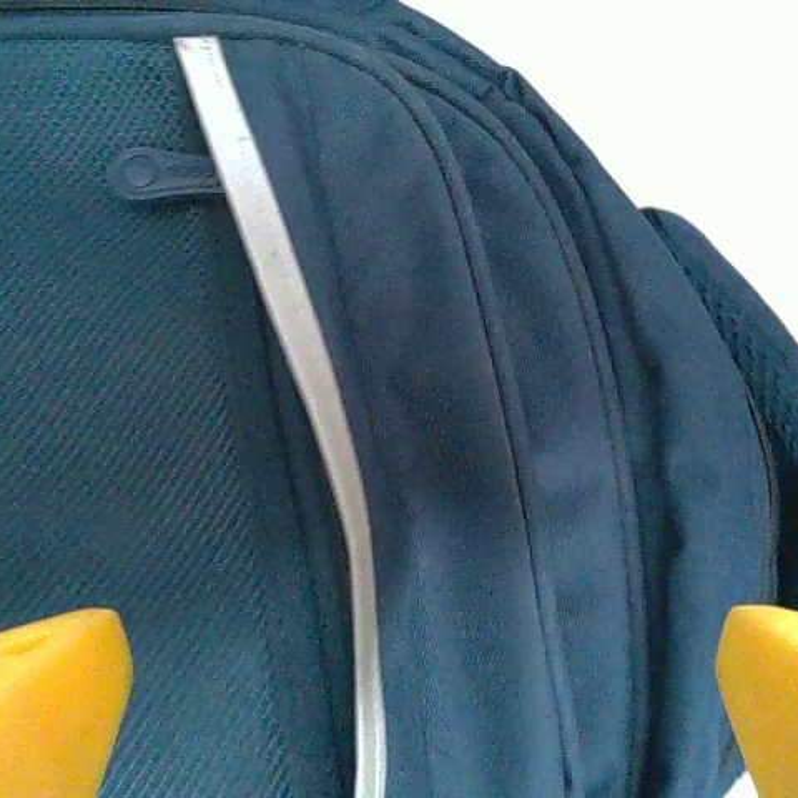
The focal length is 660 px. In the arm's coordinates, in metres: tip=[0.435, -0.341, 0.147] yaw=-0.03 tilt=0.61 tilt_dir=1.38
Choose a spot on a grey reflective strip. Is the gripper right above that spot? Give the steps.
Grey reflective strip: at (221, 117)
Where the gripper would land: (406, 607)
Gap right in the picture: about -0.036 m
Gap up in the picture: about 0.094 m
Picture right, in the arm's axes = (cos(yaw), sin(yaw)) = (cos(-0.03), sin(-0.03)) = (1.000, -0.030)
Picture up, in the arm's axes = (-sin(yaw), cos(yaw)) = (0.030, 1.000)
Move = gap right * picture right + gap up * picture up = -0.036 * (1.000, -0.030) + 0.094 * (0.030, 1.000) = (-0.033, 0.095) m
New position = tip + move = (0.435, -0.341) + (-0.033, 0.095) = (0.402, -0.246) m
Length of the move = sqrt((-0.033)^2 + 0.095^2) = 0.101 m
Lined up (within 0.02 m)? 0.101 >= 0.02, so no
